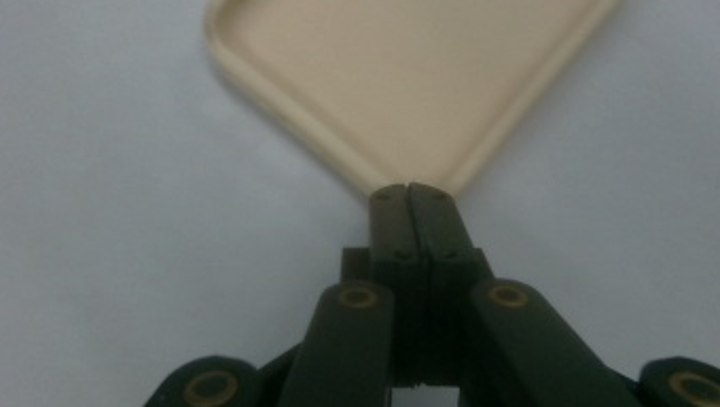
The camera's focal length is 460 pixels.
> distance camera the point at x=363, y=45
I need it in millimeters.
That's 114 millimeters.
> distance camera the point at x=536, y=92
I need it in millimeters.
That's 120 millimeters.
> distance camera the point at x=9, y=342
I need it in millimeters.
That's 120 millimeters.
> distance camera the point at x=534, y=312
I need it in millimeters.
That's 67 millimeters.
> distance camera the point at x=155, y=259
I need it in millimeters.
That's 121 millimeters.
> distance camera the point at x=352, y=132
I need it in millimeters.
That's 102 millimeters.
